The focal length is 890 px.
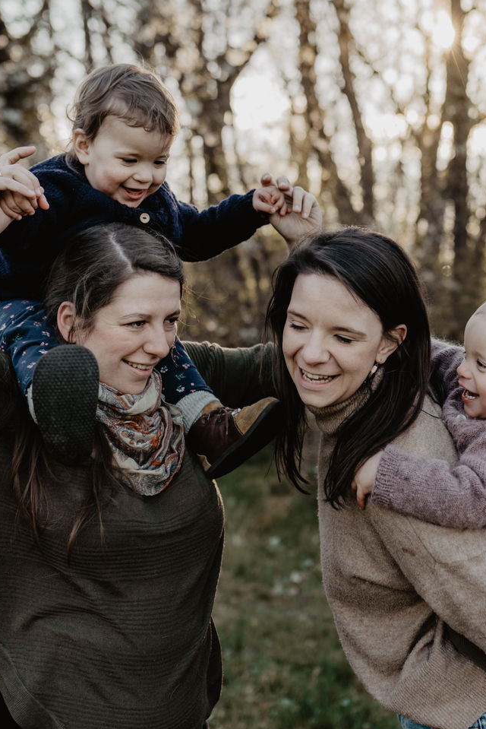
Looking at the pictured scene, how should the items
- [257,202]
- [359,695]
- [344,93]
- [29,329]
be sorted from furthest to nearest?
[344,93]
[359,695]
[257,202]
[29,329]

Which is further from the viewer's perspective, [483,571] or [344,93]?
[344,93]

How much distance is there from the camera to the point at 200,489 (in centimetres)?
200

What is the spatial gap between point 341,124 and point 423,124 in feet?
2.98

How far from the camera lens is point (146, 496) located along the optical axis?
1888 mm

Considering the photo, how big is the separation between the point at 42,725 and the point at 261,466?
718 centimetres

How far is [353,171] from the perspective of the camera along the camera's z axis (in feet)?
33.1

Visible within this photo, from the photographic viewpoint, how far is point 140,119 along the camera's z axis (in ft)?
8.25

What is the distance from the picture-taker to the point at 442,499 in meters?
1.61

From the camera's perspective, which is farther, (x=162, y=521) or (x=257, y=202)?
(x=257, y=202)

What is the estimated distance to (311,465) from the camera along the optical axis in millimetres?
8461

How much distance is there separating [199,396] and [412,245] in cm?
757

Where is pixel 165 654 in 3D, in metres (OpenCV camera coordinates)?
(-0.16, 0.62, 1.87)

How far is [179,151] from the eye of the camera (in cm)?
881

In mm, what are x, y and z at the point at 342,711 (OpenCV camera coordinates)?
(492, 1717, 4349)

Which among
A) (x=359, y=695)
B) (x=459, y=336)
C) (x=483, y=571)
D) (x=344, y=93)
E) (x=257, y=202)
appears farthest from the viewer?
(x=344, y=93)

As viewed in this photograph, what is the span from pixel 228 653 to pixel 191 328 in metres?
3.88

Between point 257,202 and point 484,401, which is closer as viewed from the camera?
point 484,401

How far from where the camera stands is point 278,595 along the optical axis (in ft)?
20.1

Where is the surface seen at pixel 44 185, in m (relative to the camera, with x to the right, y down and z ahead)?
(-0.51, -0.46, 2.31)

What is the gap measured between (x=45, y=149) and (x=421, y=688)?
8.99 metres

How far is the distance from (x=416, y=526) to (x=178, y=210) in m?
1.40

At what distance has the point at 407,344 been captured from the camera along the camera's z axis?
188cm
